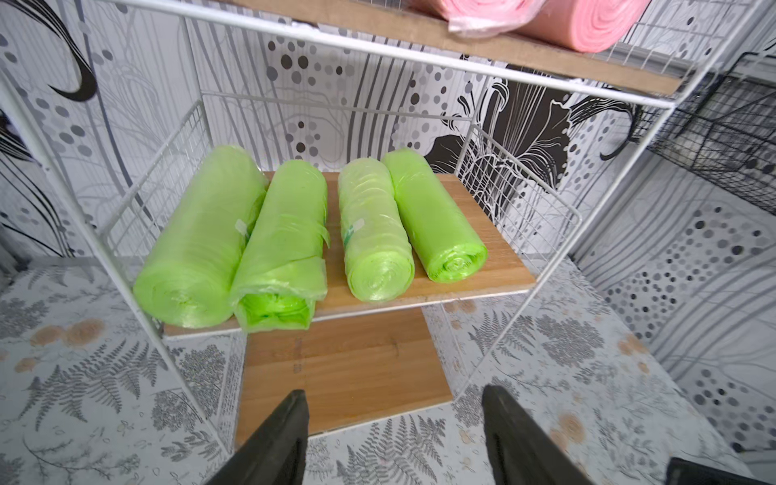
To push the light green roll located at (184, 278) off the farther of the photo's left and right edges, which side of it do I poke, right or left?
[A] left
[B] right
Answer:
A
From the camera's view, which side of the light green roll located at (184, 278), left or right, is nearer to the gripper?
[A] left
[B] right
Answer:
B
